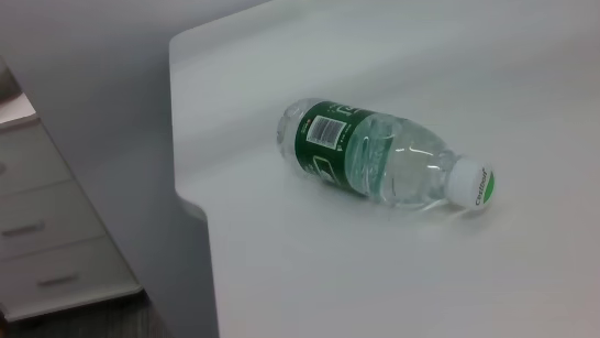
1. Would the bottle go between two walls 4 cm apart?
No.
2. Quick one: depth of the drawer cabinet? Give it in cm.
From where the picture was taken, the drawer cabinet is about 147.5 cm away.
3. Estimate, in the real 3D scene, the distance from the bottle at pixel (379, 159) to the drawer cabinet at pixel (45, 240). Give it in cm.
The bottle and the drawer cabinet sit about 126.4 cm from each other.
